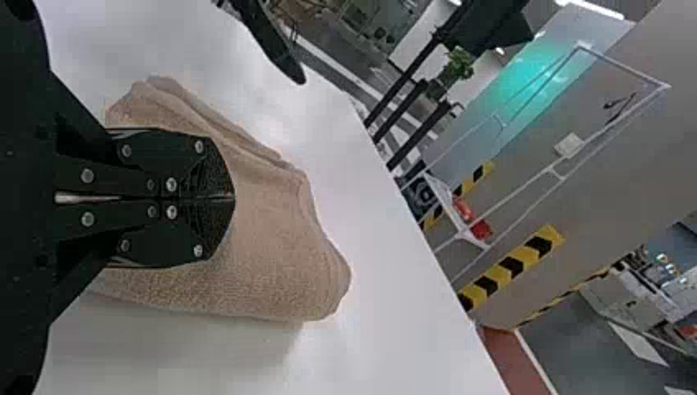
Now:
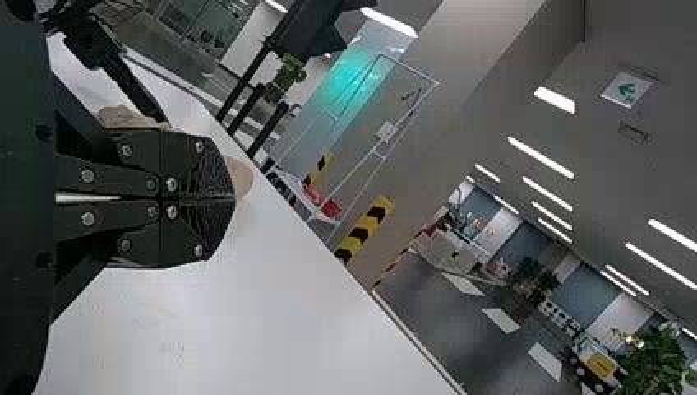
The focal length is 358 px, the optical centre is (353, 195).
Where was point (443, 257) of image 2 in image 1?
[613, 304]
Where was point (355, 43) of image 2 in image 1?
[544, 35]
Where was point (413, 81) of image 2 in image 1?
[624, 84]
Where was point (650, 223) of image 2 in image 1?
out of view
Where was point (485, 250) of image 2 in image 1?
[677, 305]
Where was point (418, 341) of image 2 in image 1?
out of view
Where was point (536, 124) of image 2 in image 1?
out of view
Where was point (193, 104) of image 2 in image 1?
[339, 100]
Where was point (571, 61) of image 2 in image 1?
out of view
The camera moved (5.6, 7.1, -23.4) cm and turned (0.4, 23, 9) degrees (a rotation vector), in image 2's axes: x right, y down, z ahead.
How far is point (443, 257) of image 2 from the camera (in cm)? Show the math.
Same point in image 1: (613, 304)
Lens distortion: small
Corrected for the turn = (613, 304) rotated by (-0.4, -23, -9) degrees = (447, 263)
Parallax in y = 263 - 257 = 6 px, too small to triangulate
Estimated depth ≈ 718.3 cm
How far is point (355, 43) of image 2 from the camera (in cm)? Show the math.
Same point in image 1: (544, 35)
Lens distortion: small
Corrected for the turn = (544, 35) rotated by (-0.4, -23, -9) degrees = (362, 40)
Parallax in x = 362 - 355 = 7 px, too small to triangulate
Estimated depth ≈ 302.1 cm
